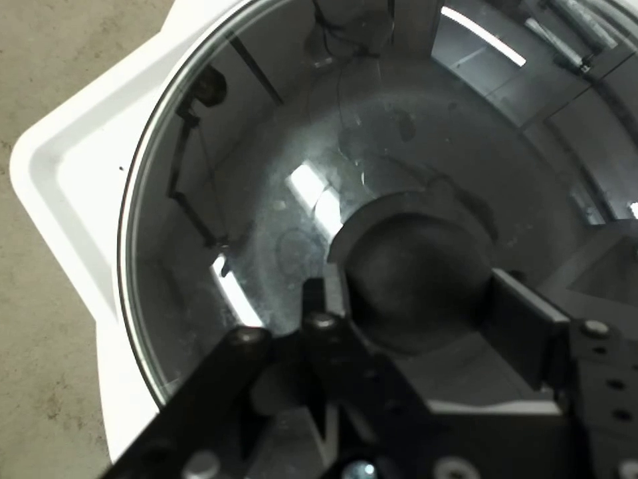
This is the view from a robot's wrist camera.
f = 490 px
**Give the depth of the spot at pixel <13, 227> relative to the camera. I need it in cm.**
110 cm

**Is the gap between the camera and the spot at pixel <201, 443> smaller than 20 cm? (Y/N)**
Y

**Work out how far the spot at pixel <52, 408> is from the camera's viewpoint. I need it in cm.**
111 cm

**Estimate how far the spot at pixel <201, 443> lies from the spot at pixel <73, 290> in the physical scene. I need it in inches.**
45 in

